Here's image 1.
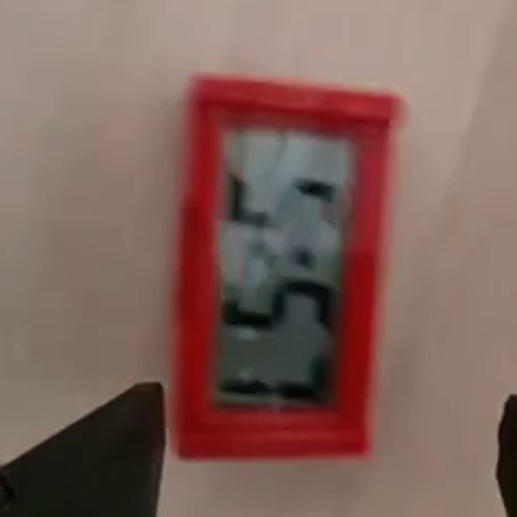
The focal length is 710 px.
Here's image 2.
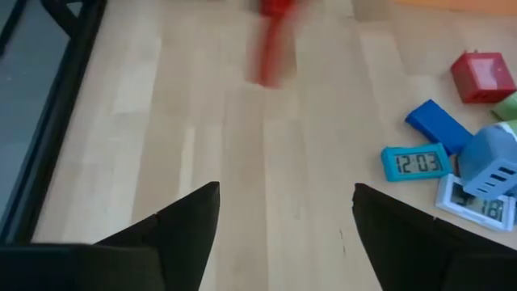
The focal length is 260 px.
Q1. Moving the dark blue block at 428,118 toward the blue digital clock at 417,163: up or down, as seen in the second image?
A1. down

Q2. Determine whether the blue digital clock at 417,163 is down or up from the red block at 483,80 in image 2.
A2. down

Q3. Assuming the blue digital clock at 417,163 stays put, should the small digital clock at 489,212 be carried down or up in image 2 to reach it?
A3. up

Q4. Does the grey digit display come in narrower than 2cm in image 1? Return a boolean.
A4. false

